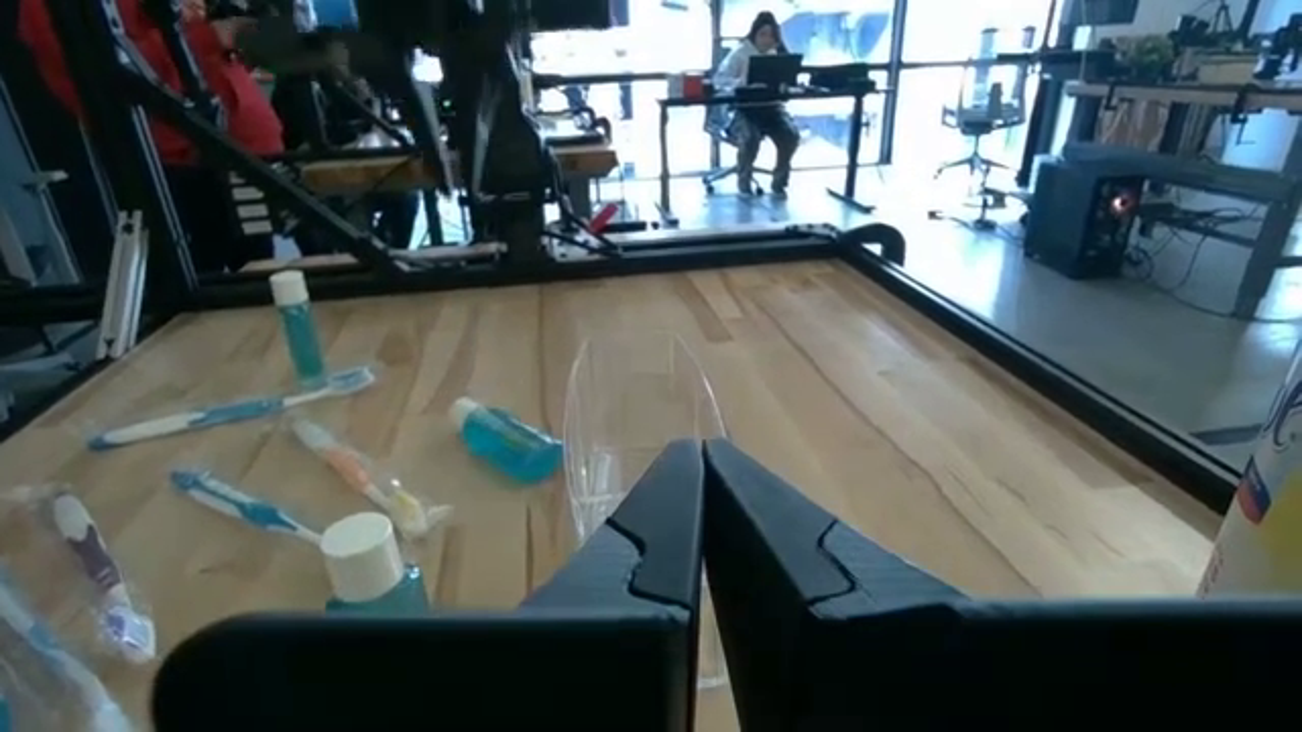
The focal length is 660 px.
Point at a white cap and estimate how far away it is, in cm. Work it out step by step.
Location: (359, 541)
Endpoints: (351, 517), (374, 597)
Size in the image = √((374 - 351)² + (597 - 517)²) = 83 px
Actual size ≈ 2.7 cm
Distance from the camera = focal length × actual size / size in the image = 660 × 2.7 / 83 = 21.5 cm
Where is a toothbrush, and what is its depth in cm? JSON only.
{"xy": [346, 383], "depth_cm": 50.0}
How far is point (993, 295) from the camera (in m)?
2.85
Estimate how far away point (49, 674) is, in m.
0.27
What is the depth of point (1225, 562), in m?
0.20
